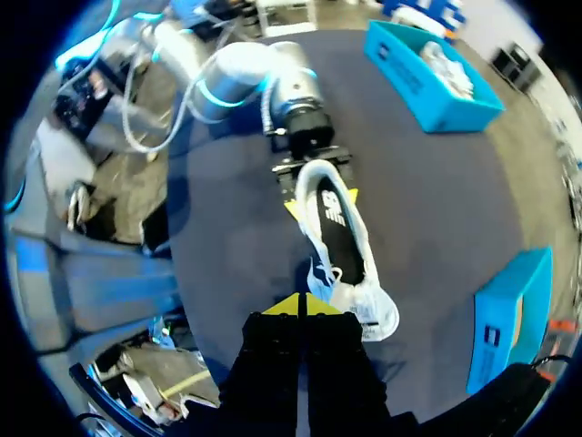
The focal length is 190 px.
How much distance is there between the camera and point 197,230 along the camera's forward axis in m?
0.353

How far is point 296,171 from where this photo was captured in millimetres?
310

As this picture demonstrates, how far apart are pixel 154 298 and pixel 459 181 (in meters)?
0.998

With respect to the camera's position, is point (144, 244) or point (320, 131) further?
point (144, 244)

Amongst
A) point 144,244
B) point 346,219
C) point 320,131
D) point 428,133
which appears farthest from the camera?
point 144,244

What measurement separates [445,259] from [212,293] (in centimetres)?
48.2

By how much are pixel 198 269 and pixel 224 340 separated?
6.24 inches

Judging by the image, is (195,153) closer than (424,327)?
No

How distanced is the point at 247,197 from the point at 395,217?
0.286 metres

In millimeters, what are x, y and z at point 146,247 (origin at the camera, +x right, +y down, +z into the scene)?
(-874, 129, 798)

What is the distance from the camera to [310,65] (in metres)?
0.415

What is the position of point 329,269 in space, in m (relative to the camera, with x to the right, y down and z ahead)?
(0.034, 0.059, 0.245)

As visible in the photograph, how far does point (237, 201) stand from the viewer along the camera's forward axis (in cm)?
35.7

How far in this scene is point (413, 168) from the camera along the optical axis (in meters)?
0.350

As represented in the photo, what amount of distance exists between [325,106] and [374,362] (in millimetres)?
570

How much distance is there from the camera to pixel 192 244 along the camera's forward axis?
0.349 m

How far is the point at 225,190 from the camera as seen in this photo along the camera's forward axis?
0.362m

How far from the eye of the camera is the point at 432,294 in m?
0.308

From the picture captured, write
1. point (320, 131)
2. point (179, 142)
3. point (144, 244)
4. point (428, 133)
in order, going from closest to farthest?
1. point (320, 131)
2. point (428, 133)
3. point (179, 142)
4. point (144, 244)

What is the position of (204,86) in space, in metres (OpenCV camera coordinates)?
(-0.176, -0.244, 0.239)

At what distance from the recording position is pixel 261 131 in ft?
1.245

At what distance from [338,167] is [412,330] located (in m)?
0.351

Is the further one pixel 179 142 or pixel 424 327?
pixel 179 142
